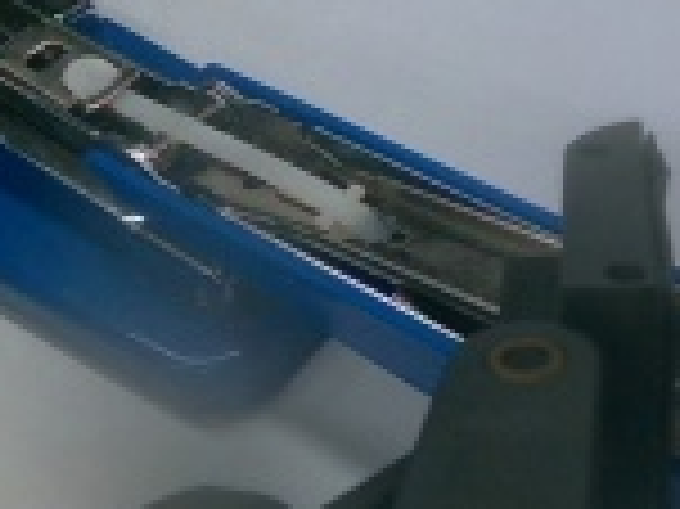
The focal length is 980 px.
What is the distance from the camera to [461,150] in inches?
7.23

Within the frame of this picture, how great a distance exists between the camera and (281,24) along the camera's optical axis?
219mm

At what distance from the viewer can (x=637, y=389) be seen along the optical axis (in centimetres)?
7.3

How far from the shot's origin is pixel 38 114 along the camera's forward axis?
0.166 meters

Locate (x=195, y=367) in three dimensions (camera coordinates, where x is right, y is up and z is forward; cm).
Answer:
(-1.9, -1.6, 15.1)

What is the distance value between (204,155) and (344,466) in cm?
4.8

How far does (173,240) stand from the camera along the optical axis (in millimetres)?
152

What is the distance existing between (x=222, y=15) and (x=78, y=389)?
9.4 cm

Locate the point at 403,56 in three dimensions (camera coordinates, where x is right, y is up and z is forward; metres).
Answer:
(0.013, 0.041, 0.205)

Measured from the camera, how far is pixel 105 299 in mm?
161

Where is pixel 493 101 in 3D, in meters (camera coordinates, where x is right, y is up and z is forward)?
(0.030, 0.030, 0.191)

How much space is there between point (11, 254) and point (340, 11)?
86 mm

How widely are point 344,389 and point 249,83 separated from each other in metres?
0.049

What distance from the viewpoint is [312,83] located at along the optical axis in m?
0.204

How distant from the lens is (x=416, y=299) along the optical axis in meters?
0.119

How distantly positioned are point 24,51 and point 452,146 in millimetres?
73

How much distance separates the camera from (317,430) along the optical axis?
15.1 centimetres

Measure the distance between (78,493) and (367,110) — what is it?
85mm
